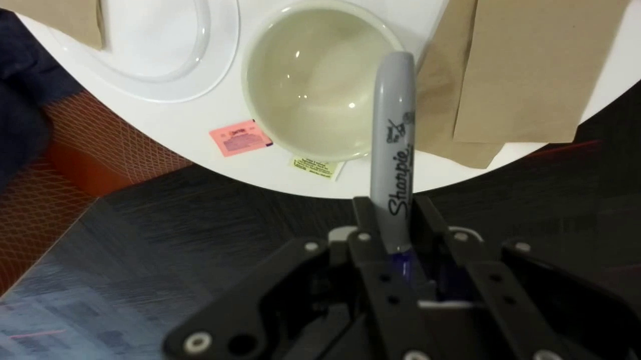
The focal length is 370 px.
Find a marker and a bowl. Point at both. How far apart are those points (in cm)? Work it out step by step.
Marker: pixel (394, 95), depth ~ 15.2 cm
Bowl: pixel (319, 48), depth ~ 31.8 cm
Difference across the image ~ 8.7 cm
Depth difference = 31.8 - 15.2 = 16.6 cm
Straight-line distance = sqrt(difference across the image**2 + depth difference**2) = sqrt(8.7**2 + 16.6**2) = 18.7 cm
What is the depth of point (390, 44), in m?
0.255
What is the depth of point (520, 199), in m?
1.351
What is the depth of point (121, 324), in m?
2.329
